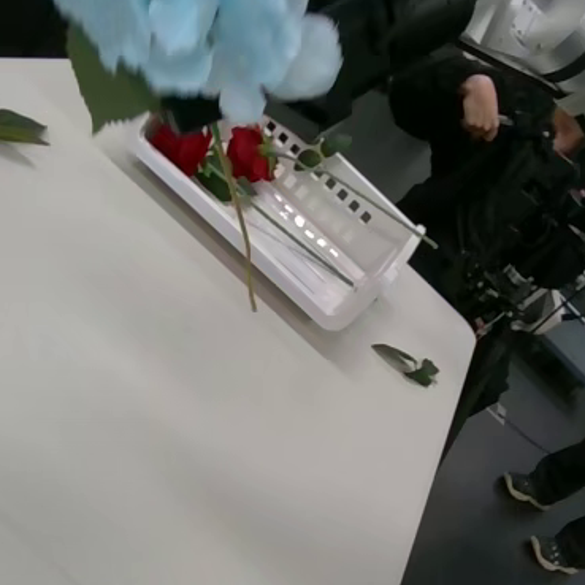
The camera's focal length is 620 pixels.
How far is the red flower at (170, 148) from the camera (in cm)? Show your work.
Actual size ≈ 6.7 cm
Opposite edges: (152, 145), (205, 155)
Apparent size = sqrt((205 - 152)^2 + (155 - 145)^2) = 54 px
Depth = focal length * actual size / apparent size = 620 * 6.7 / 54 = 76.9 cm
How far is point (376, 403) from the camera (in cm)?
78.7
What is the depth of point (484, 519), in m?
2.226
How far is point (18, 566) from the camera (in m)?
0.391
